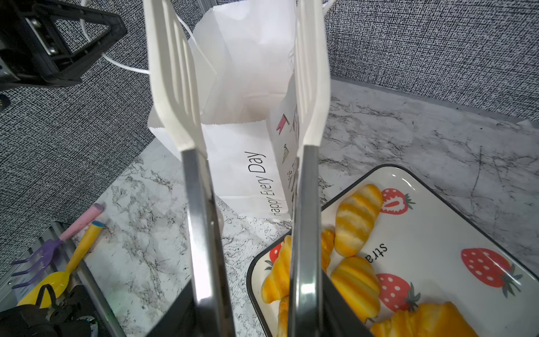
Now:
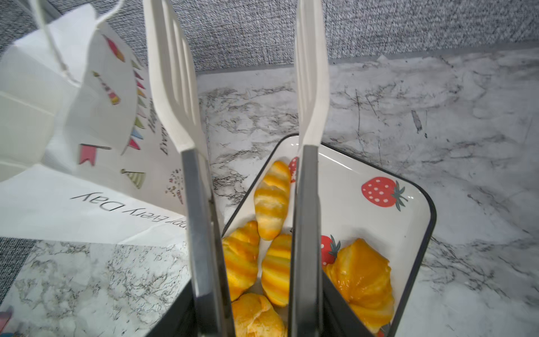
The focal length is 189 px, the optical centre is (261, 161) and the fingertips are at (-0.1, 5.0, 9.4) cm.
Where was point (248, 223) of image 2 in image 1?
[326, 230]
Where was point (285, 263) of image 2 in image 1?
[363, 286]
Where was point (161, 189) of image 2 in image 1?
[286, 170]
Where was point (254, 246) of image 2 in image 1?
[328, 254]
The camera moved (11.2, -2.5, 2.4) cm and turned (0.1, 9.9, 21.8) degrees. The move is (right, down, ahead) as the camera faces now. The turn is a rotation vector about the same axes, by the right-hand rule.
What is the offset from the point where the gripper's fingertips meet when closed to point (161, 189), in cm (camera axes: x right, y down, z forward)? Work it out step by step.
Match in image 1: (286, 170)
Lens distortion: small
With the camera's turn undone = (286, 170) rotated by (-0.1, -9.9, -21.8) degrees = (256, 167)
Disparity in x = 256 - 161 = 95 px
Pixels from centre = 256 - 261 = -5 px
Depth = (focal length · move right - pixels from centre · move ahead) / disparity = (189 · 11.2 - (-5) · 2.4) / 95 = (2116.8 - (-12)) / 95 = 2128.8 / 95 = 22.4 cm
Right of the camera ≈ -11.8 cm
Down from the camera ≈ 3.1 cm
From the fingertips = (right, down, depth) - fingertips = (-11.8, 3.1, 22.4) - (-0.1, 5.0, 9.4) = (-11.7, -1.9, 13.0) cm
Between the fingers? no
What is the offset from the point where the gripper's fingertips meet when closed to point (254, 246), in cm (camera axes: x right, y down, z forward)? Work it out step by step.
Match in image 1: (328, 254)
Lens distortion: small
With the camera's turn undone = (328, 254) rotated by (-0.1, -9.9, -21.8) degrees = (321, 225)
Disparity in x = 321 - 254 = 67 px
Pixels from centre = 321 - 261 = 60 px
Depth = (focal length · move right - pixels from centre · move ahead) / disparity = (189 · 11.2 - 60 · 2.4) / 67 = (2116.8 - 144) / 67 = 1972.8 / 67 = 29.4 cm
Right of the camera ≈ -1.1 cm
Down from the camera ≈ 12.3 cm
From the fingertips = (right, down, depth) - fingertips = (-1.1, 12.3, 29.4) - (-0.1, 5.0, 9.4) = (-1.0, 7.3, 20.0) cm
Between the fingers? no
